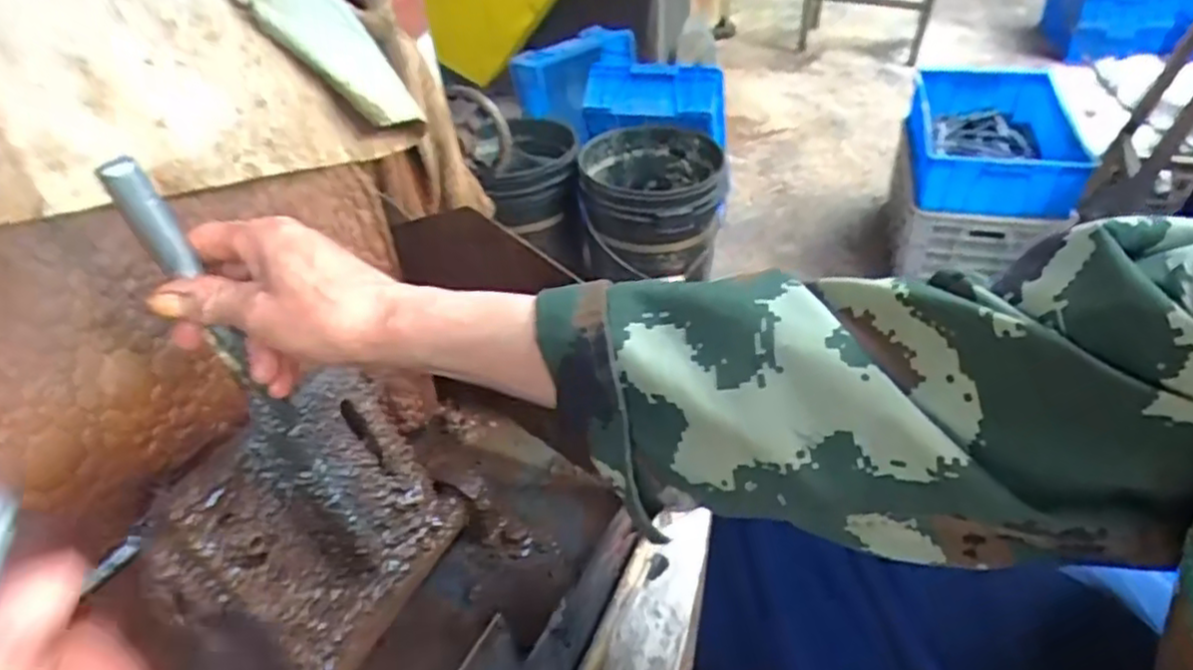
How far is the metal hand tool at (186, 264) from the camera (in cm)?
38.7
